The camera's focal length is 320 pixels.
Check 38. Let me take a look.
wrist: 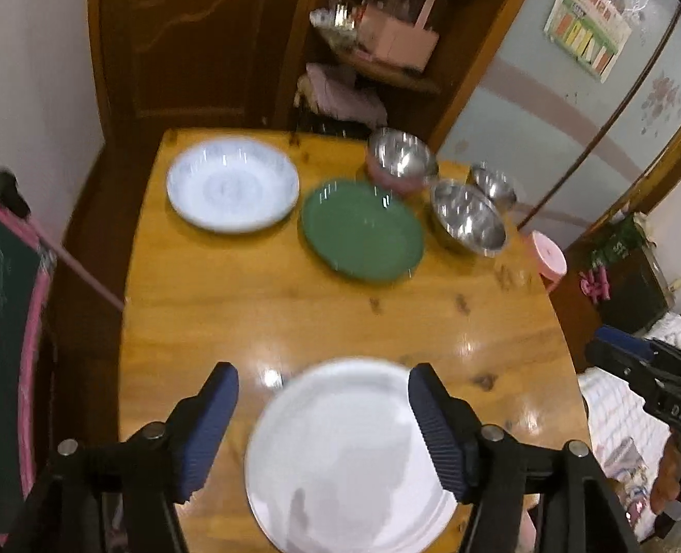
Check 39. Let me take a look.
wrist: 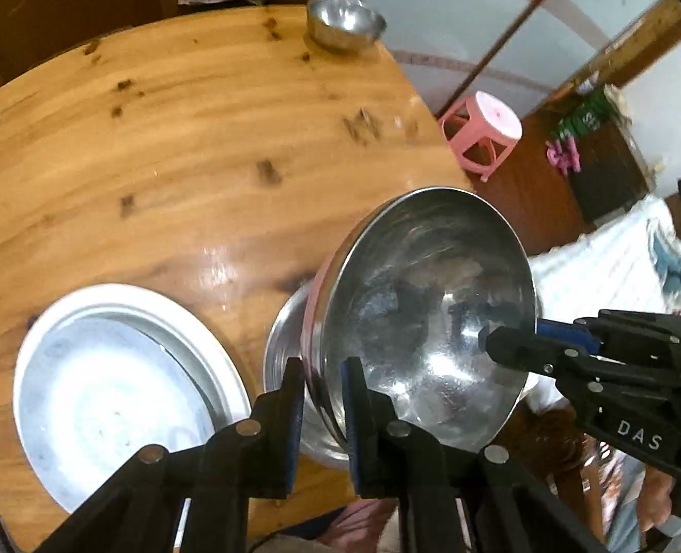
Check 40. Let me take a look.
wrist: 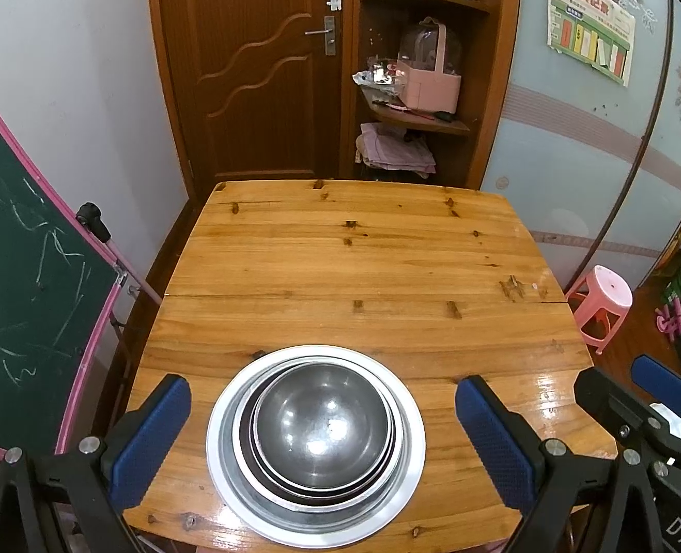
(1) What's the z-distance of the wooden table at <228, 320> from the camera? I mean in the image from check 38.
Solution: 32.0 centimeters.
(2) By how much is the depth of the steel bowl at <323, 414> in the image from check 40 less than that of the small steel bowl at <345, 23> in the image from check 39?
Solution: 10.0 centimeters.
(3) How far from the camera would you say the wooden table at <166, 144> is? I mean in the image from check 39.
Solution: 26.4 centimeters.
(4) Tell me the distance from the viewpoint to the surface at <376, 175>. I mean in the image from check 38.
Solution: 46.4 centimeters.
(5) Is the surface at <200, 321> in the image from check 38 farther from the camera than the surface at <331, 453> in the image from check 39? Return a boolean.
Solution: True
